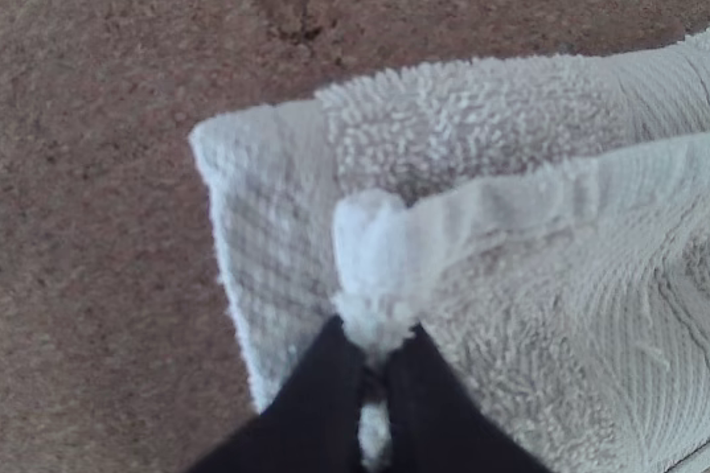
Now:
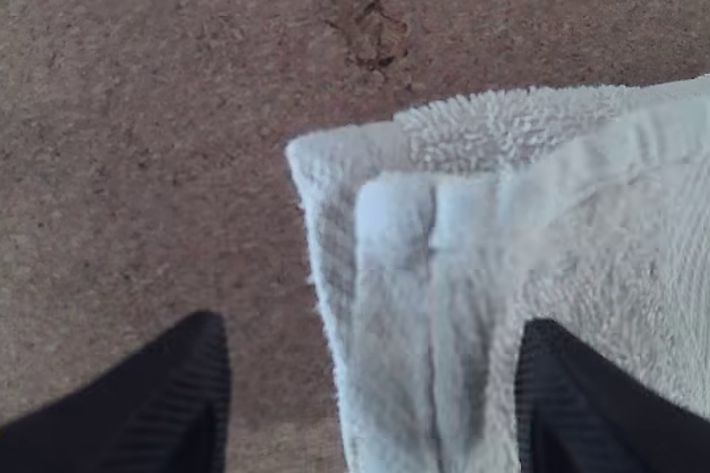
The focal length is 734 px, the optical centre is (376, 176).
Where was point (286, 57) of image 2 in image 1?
[201, 33]
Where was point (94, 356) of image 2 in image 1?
[14, 367]
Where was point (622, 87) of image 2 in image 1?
[578, 57]
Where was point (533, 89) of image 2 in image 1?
[476, 60]
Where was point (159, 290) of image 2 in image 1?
[75, 295]
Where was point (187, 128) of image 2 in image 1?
[96, 117]
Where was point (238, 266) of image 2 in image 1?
[157, 267]
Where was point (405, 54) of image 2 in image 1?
[333, 25]
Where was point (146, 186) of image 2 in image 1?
[56, 182]
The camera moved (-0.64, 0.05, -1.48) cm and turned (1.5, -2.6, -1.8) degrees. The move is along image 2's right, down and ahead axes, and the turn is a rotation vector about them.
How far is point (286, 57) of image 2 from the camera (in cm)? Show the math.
Same point in image 1: (201, 33)
Lens distortion: too large to triangulate
Estimated depth ≈ 13.3 cm
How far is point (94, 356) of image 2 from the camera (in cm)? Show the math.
Same point in image 1: (14, 367)
Lens distortion: too large to triangulate
Estimated depth ≈ 13.0 cm
